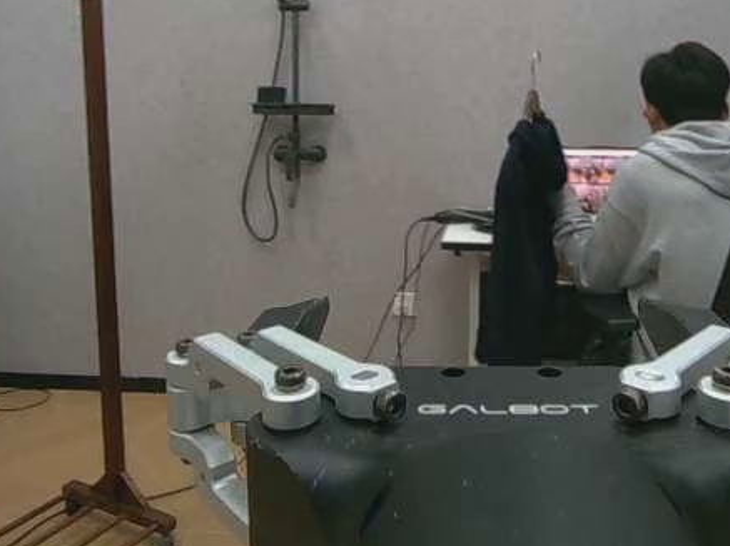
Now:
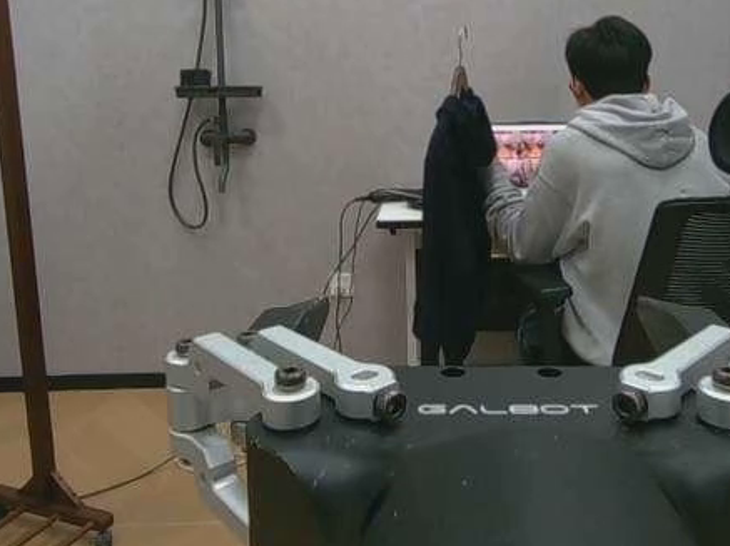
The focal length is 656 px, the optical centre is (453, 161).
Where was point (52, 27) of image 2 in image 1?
[142, 45]
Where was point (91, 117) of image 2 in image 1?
[173, 131]
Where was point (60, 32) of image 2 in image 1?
[149, 49]
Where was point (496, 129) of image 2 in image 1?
[567, 153]
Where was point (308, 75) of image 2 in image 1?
[379, 95]
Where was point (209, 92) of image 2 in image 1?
[284, 109]
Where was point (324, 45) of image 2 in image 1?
[396, 66]
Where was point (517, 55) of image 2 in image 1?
[588, 79]
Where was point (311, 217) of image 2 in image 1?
[377, 235]
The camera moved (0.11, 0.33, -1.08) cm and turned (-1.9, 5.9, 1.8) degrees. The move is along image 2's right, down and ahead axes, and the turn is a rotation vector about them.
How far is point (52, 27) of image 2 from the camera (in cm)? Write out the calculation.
In image 1: (142, 45)
Lens distortion: small
With the camera's turn undone = (142, 45) rotated by (1.9, -5.9, -1.8) degrees = (48, 27)
Shift in x = 48 - 52 = -4 px, too small to triangulate
Estimated depth ≈ 229.3 cm
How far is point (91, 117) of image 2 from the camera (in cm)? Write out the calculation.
In image 1: (173, 131)
Lens distortion: small
With the camera's turn undone = (173, 131) rotated by (1.9, -5.9, -1.8) degrees = (87, 117)
Shift in x = 87 - 91 = -4 px, too small to triangulate
Estimated depth ≈ 233.5 cm
